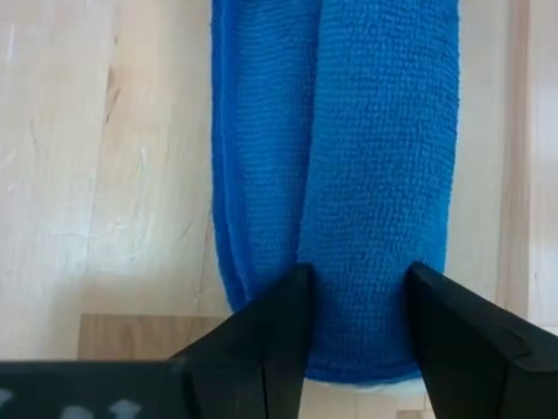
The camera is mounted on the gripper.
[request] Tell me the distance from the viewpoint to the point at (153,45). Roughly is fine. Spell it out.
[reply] Eleven centimetres
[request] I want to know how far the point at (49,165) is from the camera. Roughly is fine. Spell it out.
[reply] Eleven centimetres
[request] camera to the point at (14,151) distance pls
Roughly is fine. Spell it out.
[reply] Eleven centimetres
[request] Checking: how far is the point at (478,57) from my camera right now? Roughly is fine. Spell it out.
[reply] Twelve centimetres
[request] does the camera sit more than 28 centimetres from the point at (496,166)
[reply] No
